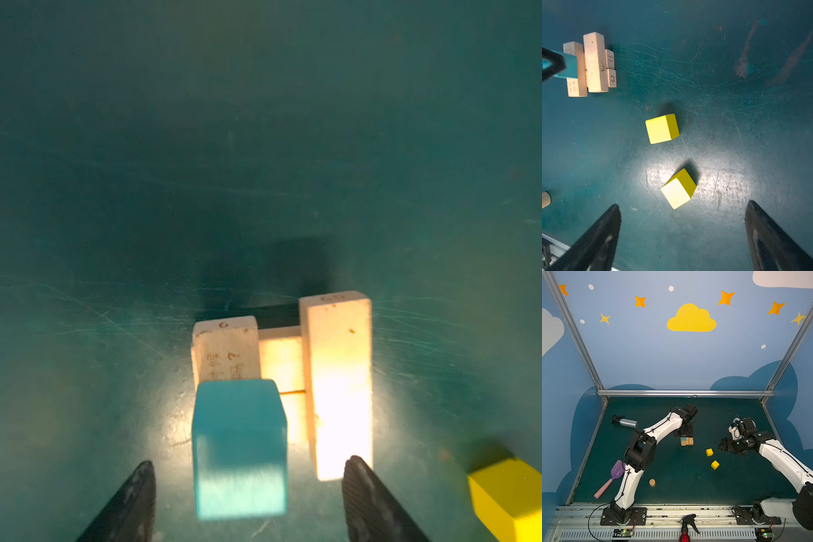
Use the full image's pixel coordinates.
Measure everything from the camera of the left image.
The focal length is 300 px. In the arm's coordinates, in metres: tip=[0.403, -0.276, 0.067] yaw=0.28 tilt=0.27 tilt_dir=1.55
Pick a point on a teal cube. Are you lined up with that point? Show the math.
Teal cube: pixel (238, 446)
Where the gripper would land: (245, 474)
Gap right in the image ≈ -0.003 m
Gap up in the image ≈ 0.009 m
Image right, in the arm's axes = (cos(yaw), sin(yaw)) = (cos(0.28), sin(0.28)) = (0.961, 0.276)
Image up, in the arm's axes = (-sin(yaw), cos(yaw)) = (-0.276, 0.961)
Move = gap right × image right + gap up × image up = -0.003 × (0.961, 0.276) + 0.009 × (-0.276, 0.961) = (-0.005, 0.008) m
Target = tip + move = (0.403, -0.276) + (-0.005, 0.008) = (0.398, -0.268) m
Length of the move = √((-0.005)² + 0.008²) = 0.009 m
Lined up (within 0.02 m)? 0.009 < 0.02, so yes
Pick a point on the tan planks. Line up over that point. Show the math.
Tan planks: pixel (337, 375)
Where the gripper would land: (245, 474)
Gap right in the image ≈ 0.037 m
Gap up in the image ≈ 0.017 m
Image right, in the arm's axes = (cos(yaw), sin(yaw)) = (cos(0.28), sin(0.28)) = (0.961, 0.276)
Image up, in the arm's axes = (-sin(yaw), cos(yaw)) = (-0.276, 0.961)
Move = gap right × image right + gap up × image up = 0.037 × (0.961, 0.276) + 0.017 × (-0.276, 0.961) = (0.031, 0.027) m
Target = tip + move = (0.403, -0.276) + (0.031, 0.027) = (0.434, -0.249) m
Length of the move = √(0.031² + 0.027²) = 0.041 m
Already lined up (within 0.02 m)? 0.041 ≥ 0.02, so no
